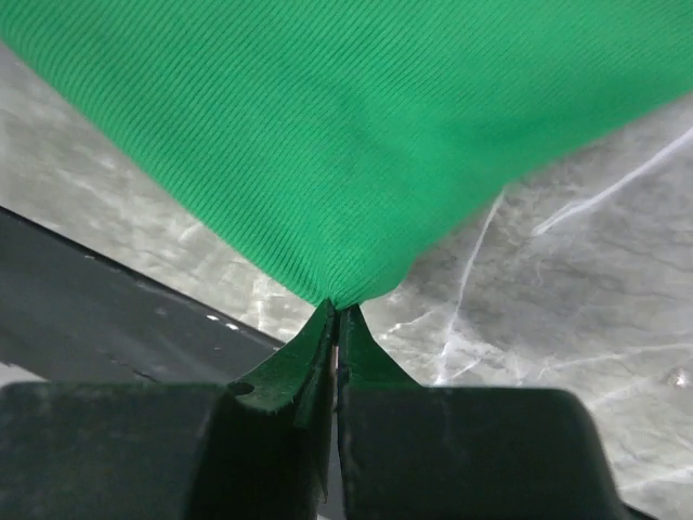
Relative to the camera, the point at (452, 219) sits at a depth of 5.9 in.
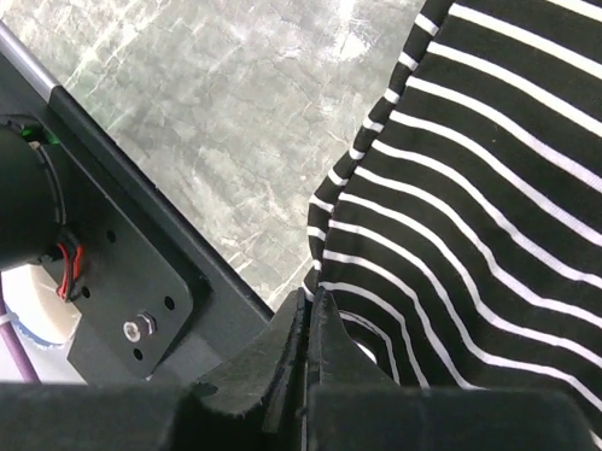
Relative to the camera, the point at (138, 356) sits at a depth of 8.9 in.
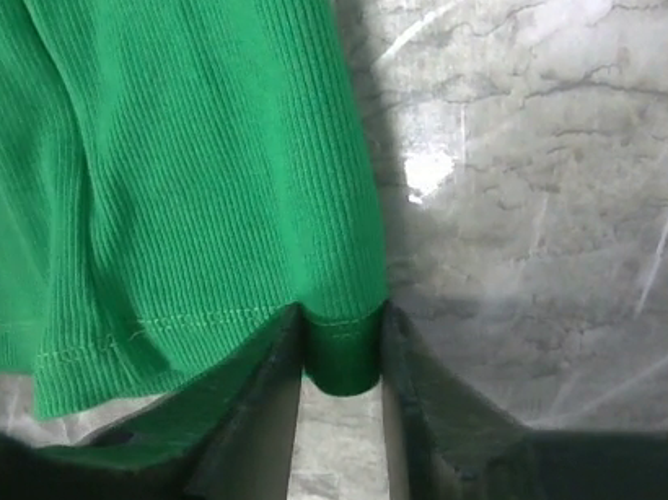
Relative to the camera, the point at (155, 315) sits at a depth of 6.5 in.
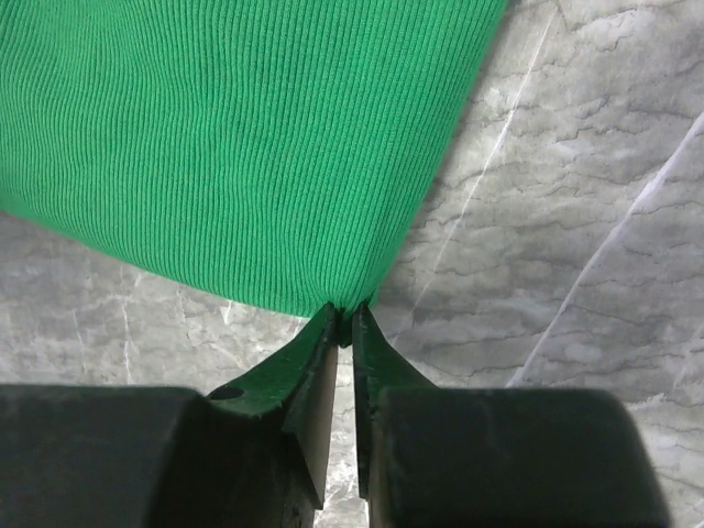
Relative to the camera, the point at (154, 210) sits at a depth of 6.1 in.
